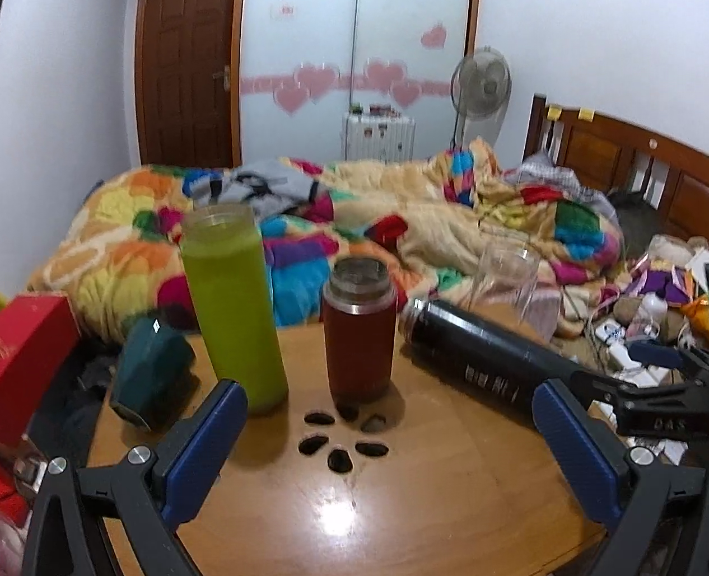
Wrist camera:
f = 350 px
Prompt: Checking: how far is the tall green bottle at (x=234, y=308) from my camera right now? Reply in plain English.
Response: I'd estimate 23.6 cm.

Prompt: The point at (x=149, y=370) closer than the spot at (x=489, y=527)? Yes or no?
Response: No

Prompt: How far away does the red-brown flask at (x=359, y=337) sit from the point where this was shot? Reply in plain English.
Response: About 26.9 cm from the camera.

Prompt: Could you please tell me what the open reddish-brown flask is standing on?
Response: The flask is standing on the wooden table.

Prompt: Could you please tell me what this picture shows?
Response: It shows a robot gripper in front of a wooden table holding several drink containers, with a colourful bed and a wardrobe in the background.

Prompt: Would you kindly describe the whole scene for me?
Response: This is a cluttered bedroom seen from behind a gripper with two blue-padded fingers. A wooden table in front holds several containers and a small group of dark marks or pieces arranged like a flower. Behind it are a bed with a multicoloured blanket, a standing fan, a brown door and sliding panels decorated with pink hearts.

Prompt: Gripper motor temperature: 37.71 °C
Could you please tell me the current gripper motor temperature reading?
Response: 37.71 °C

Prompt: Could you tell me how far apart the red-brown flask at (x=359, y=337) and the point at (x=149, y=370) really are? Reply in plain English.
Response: Somewhere around 19.1 cm.

